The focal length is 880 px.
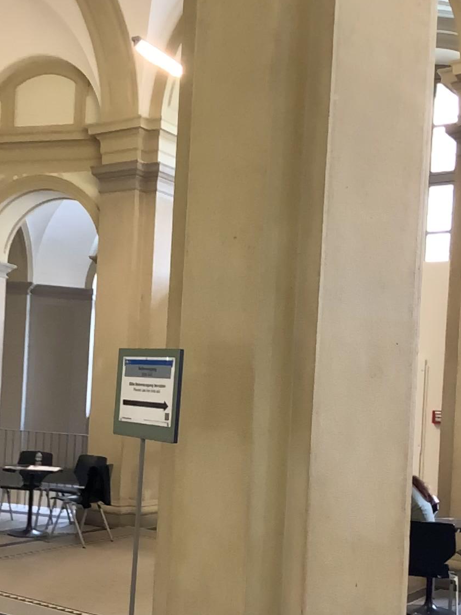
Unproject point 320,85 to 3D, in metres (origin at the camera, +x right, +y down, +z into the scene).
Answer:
(0.39, -0.96, 3.97)

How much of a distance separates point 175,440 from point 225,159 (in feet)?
4.45

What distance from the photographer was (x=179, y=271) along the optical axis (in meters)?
4.40

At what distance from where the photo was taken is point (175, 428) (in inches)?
160

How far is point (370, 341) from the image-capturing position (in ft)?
13.2

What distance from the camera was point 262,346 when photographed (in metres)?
3.95

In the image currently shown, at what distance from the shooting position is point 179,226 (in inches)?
175

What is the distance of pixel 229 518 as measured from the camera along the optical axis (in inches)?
158

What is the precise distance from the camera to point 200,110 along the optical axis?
14.6 feet

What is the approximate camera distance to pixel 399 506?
4063mm

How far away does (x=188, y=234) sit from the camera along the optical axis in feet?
14.4

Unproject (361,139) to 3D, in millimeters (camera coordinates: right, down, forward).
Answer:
(585, -748, 4061)

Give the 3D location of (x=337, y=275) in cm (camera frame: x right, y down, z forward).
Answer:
(47, -14, 393)
